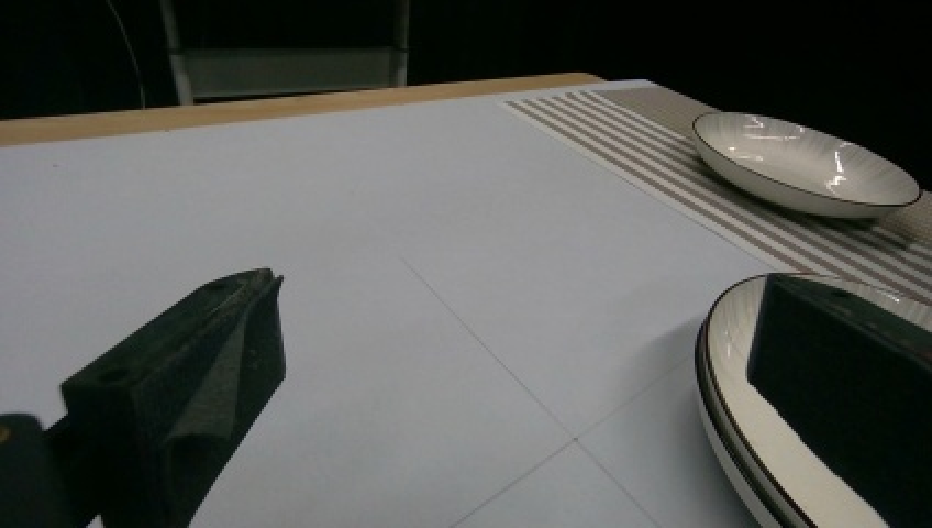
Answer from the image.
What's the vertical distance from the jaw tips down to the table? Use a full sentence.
To bring its tips level with the table, the hand must descend 96mm.
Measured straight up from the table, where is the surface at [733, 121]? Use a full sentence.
Measured up from the table, the surface at [733, 121] is at 29mm.
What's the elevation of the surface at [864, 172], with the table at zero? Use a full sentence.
Measured up from the table, the surface at [864, 172] is at 22mm.
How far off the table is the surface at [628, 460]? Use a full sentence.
Relative to the table, the height of the surface at [628, 460] is 0mm.
